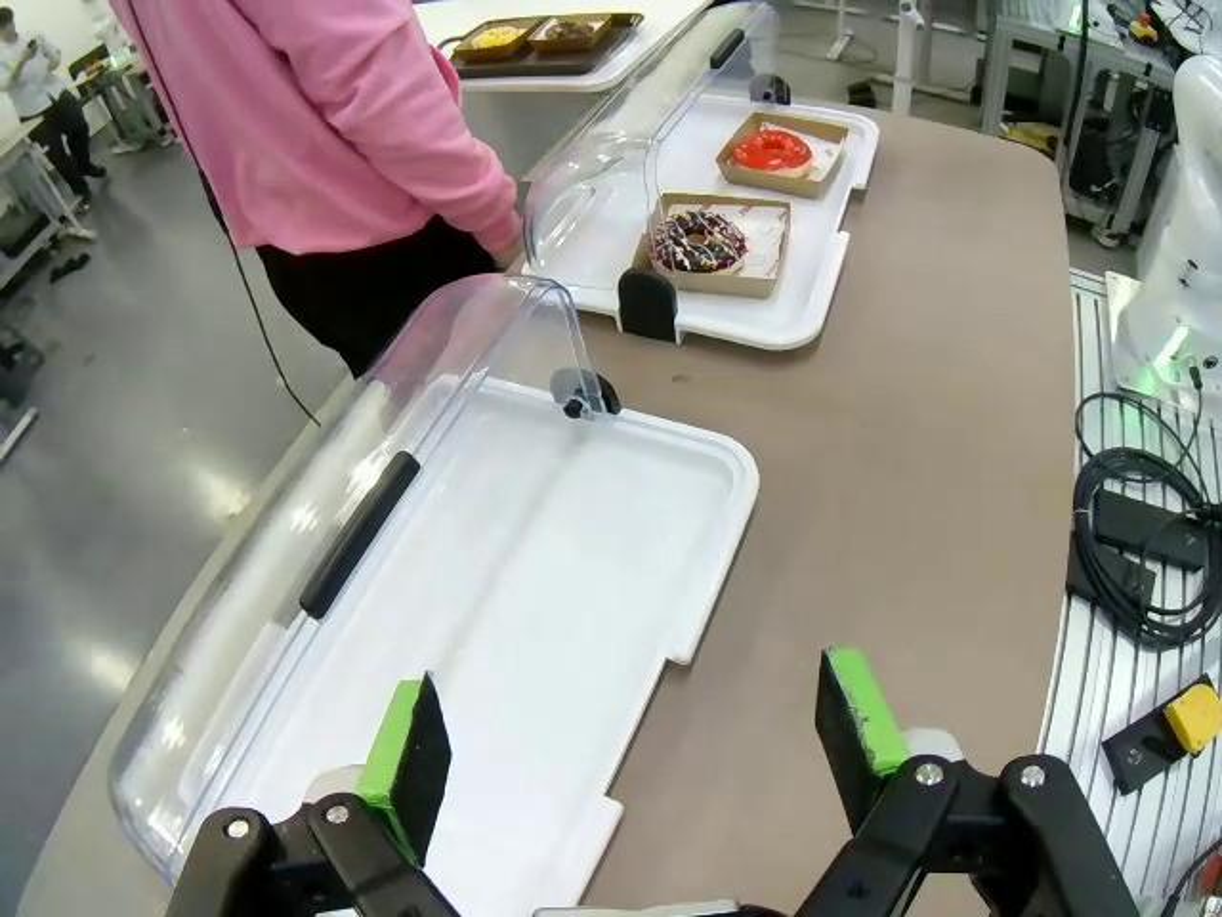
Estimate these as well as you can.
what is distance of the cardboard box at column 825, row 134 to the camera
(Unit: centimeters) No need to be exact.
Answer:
78 cm
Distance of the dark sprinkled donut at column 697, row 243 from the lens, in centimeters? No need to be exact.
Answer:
65 cm
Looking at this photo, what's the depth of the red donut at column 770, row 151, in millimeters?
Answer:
738 mm
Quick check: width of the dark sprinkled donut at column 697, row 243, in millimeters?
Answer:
93 mm
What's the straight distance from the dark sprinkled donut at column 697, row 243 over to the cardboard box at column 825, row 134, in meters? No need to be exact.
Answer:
0.31 m
